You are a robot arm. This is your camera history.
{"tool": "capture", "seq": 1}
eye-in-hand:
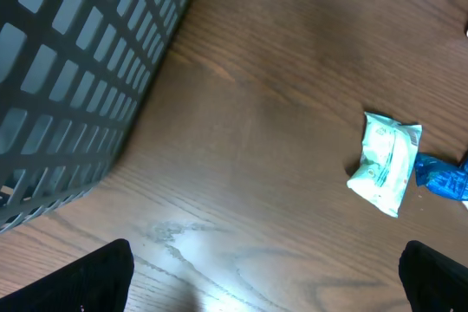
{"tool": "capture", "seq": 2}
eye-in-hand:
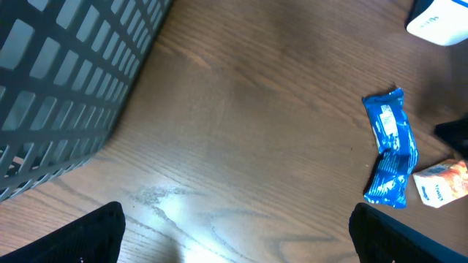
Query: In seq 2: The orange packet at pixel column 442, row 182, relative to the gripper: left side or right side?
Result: right
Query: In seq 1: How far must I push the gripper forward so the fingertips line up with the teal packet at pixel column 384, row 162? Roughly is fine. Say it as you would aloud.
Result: two hundred thirty-eight millimetres
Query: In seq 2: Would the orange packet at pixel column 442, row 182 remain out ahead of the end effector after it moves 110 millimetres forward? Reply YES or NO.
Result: YES
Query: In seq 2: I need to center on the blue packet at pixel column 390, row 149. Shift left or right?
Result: right
